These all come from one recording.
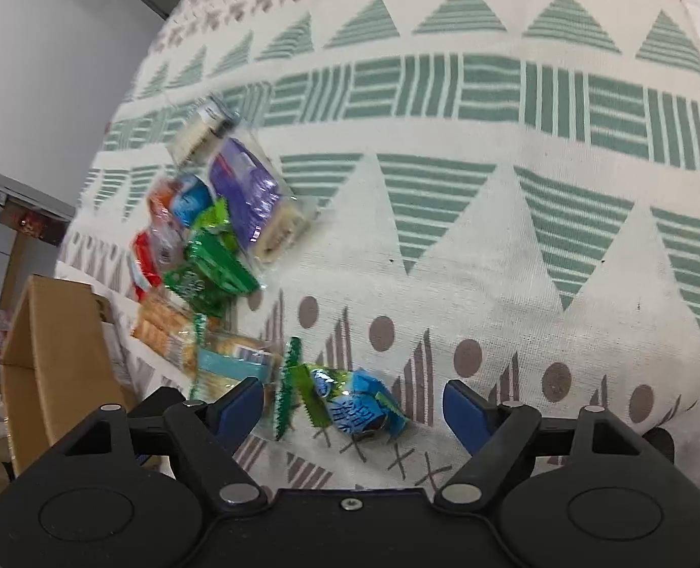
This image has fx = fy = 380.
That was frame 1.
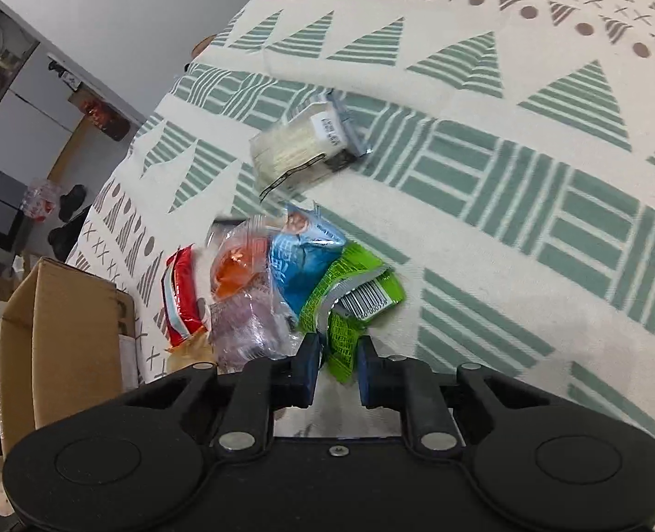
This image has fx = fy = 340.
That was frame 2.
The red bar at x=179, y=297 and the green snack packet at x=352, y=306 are 0.126 metres apart.
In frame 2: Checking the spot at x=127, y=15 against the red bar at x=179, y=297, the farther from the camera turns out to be the spot at x=127, y=15.
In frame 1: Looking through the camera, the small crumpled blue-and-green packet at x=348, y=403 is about 0.153 metres away.
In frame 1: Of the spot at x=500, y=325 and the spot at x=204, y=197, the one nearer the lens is the spot at x=500, y=325.
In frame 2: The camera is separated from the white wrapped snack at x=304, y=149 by 0.193 metres.
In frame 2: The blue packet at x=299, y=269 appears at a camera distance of 0.165 metres.
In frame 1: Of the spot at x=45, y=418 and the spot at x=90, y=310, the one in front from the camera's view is the spot at x=45, y=418.
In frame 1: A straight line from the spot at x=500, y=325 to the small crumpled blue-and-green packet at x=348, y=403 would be 0.075 metres long.
